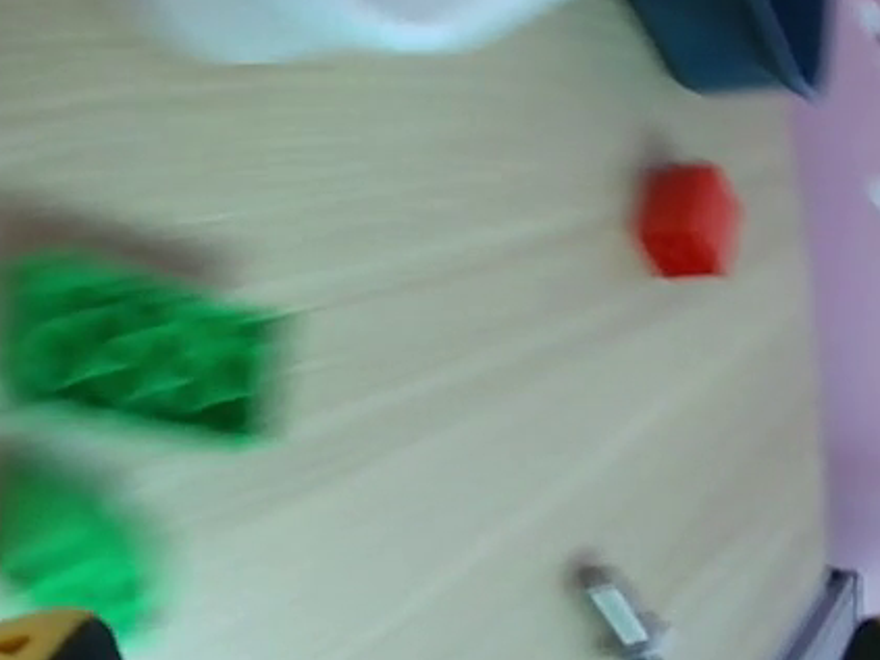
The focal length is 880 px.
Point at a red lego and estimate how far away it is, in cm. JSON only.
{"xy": [689, 215], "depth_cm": 35.1}
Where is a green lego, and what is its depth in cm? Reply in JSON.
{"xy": [100, 338], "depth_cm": 16.1}
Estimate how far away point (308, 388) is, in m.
0.226
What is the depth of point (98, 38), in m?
0.185
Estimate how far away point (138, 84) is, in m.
0.193
